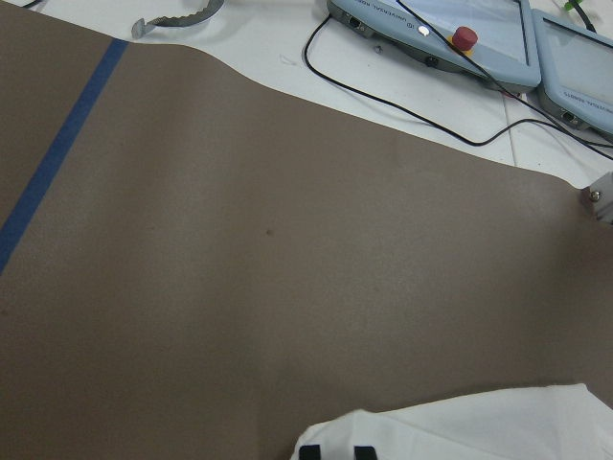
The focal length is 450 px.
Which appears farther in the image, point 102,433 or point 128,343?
point 128,343

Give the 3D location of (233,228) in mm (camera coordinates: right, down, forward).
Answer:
(-41, -2, 249)

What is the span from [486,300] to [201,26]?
40.4cm

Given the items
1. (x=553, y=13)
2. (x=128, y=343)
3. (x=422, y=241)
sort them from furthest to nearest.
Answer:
(x=553, y=13) → (x=422, y=241) → (x=128, y=343)

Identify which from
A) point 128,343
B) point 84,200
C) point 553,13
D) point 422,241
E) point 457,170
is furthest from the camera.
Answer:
point 553,13

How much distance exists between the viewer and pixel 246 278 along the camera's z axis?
0.237m

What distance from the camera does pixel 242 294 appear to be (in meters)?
0.232

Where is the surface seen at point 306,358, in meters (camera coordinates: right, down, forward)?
(-0.001, 0.064, 0.225)

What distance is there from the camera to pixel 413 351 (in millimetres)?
245

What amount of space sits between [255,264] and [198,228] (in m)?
0.037

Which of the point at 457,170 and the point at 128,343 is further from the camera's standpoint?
the point at 457,170

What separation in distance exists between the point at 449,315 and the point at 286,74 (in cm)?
33.1

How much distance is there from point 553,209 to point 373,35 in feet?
1.115

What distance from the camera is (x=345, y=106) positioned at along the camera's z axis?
48.7 cm

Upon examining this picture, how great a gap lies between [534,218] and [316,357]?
8.21 inches

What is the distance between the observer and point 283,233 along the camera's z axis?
258mm

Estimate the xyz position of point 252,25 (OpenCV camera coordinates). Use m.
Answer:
(-0.062, -0.237, 0.508)

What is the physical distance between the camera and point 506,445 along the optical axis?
0.231 metres

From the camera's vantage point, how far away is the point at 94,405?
0.611 feet

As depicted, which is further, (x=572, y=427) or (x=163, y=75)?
(x=163, y=75)

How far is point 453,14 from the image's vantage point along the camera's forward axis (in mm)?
603

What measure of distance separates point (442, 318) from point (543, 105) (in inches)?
18.21

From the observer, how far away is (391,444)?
0.210 meters
